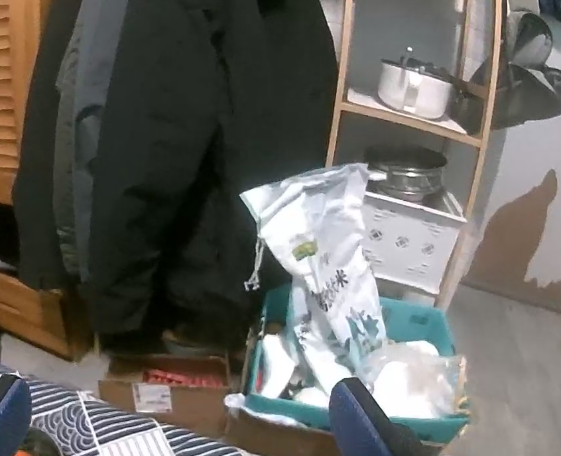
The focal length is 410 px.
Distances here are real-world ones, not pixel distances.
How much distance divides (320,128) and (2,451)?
74.3 cm

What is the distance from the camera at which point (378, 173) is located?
2.726 ft

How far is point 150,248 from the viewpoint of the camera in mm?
600

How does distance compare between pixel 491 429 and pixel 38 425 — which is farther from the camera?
pixel 491 429

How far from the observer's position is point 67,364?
889 mm

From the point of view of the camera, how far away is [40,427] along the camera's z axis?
0.379 m

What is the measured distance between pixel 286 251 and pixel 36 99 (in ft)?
1.542

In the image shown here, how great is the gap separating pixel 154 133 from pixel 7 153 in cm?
39.0

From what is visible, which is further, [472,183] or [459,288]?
[459,288]

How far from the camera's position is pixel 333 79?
2.794 feet

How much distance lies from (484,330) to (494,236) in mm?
394

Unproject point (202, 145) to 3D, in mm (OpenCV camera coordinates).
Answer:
(-107, -118, 565)

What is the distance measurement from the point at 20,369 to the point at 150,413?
1.367 ft

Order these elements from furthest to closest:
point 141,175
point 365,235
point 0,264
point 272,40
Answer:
point 0,264
point 365,235
point 272,40
point 141,175

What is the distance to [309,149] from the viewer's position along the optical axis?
726 mm

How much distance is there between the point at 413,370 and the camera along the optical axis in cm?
57.7

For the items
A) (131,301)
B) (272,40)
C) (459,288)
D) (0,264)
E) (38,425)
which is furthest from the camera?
(459,288)

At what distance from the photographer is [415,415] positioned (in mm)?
547

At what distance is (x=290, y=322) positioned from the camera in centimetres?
60.1

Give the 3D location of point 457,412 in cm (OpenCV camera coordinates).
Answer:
(27.5, 25.3, 51.9)

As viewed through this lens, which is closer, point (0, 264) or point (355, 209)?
point (355, 209)

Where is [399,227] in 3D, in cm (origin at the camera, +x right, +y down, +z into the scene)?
(22.3, -0.4, 74.1)

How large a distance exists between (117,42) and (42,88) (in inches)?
6.33
